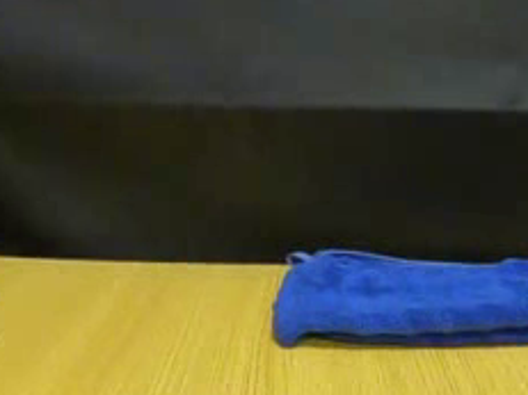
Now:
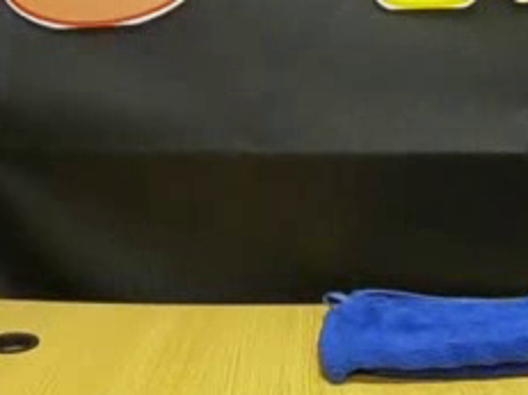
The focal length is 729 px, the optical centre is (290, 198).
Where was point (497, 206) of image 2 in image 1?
[470, 166]
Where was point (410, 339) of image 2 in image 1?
[368, 302]
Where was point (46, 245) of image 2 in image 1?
[12, 198]
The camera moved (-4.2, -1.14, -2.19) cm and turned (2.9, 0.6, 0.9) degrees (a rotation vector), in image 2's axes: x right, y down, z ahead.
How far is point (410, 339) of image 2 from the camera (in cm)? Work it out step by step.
In image 1: (368, 302)
Lens distortion: too large to triangulate
Depth by eye ≈ 58.9 cm
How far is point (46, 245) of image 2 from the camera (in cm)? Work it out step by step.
In image 1: (12, 198)
Lens distortion: too large to triangulate
Depth by eye ≈ 77.6 cm
